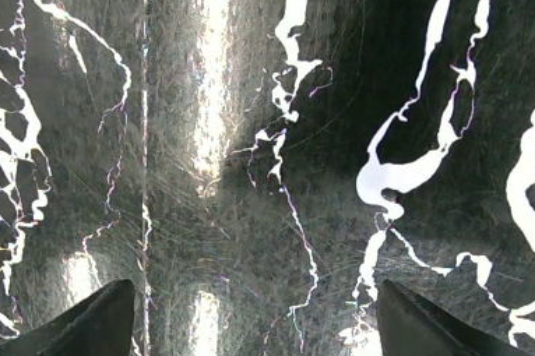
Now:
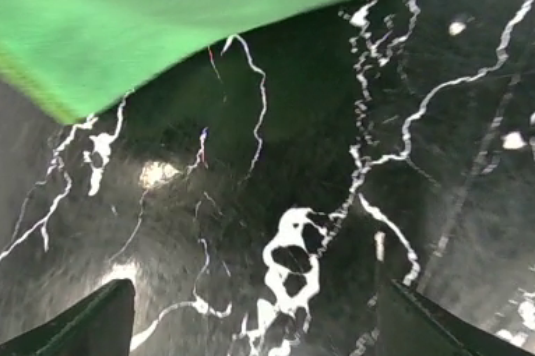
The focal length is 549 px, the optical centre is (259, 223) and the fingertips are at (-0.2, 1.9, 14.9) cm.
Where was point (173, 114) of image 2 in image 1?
out of view
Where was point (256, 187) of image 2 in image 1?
out of view
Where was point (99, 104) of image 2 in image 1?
out of view
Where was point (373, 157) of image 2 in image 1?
out of view
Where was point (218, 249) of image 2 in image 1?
out of view
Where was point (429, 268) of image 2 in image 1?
[142, 70]
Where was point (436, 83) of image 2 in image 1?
out of view
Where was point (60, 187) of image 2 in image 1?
out of view
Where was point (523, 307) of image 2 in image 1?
[276, 94]
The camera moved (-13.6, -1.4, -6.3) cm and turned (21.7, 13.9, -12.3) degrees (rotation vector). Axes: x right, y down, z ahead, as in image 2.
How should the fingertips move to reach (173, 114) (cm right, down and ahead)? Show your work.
Match in image 1: out of view, so can't triangulate
Depth ≈ 22.5 cm
Right of the camera = (x - centre x) * depth / focal length = (173 - 259) * 22.5 / 549 = -3.5 cm
Down from the camera = (y - centre y) * depth / focal length = (114 - 223) * 22.5 / 549 = -4.5 cm
Offset = (right, down, depth) - fingertips = (-3.5, -4.5, 22.5) - (-0.2, 1.9, 14.9) = (-3.3, -6.4, 7.6) cm
Between the fingers? no
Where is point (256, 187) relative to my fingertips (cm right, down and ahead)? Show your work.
Match in image 1: out of view, so can't triangulate
Depth ≈ 22.4 cm
Right of the camera = (x - centre x) * depth / focal length = (256 - 259) * 22.4 / 549 = -0.1 cm
Down from the camera = (y - centre y) * depth / focal length = (187 - 223) * 22.4 / 549 = -1.5 cm
Offset = (right, down, depth) - fingertips = (-0.1, -1.5, 22.4) - (-0.2, 1.9, 14.9) = (0.1, -3.4, 7.5) cm
Between the fingers? no
